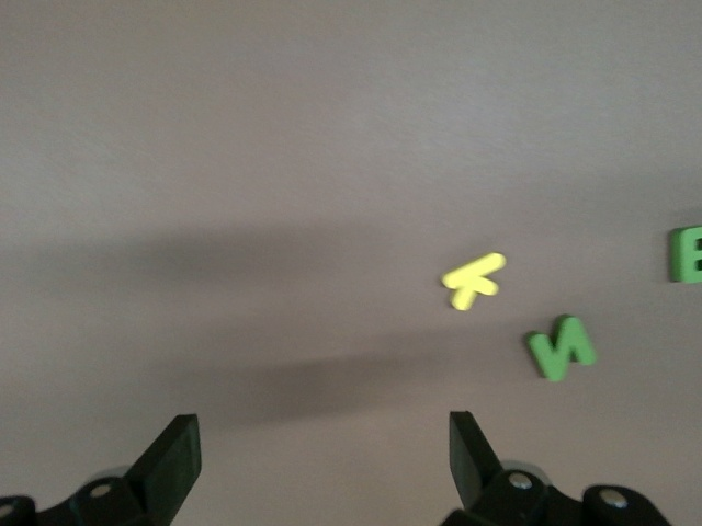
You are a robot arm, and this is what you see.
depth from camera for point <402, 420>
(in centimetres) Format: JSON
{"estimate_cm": 25.3}
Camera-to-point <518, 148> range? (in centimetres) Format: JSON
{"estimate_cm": 22.8}
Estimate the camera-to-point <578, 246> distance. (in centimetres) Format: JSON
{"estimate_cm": 23.8}
